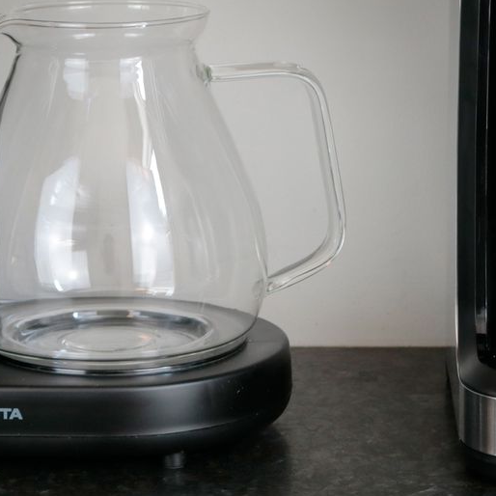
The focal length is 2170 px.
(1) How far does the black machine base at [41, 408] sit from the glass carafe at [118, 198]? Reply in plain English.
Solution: The black machine base at [41, 408] lies at a distance from the glass carafe at [118, 198] of about 4 inches.
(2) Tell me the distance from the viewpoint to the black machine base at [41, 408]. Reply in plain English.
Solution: The camera sees the black machine base at [41, 408] at a depth of 39 inches.
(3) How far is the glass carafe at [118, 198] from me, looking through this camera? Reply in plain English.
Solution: From the lens, the glass carafe at [118, 198] is about 40 inches away.
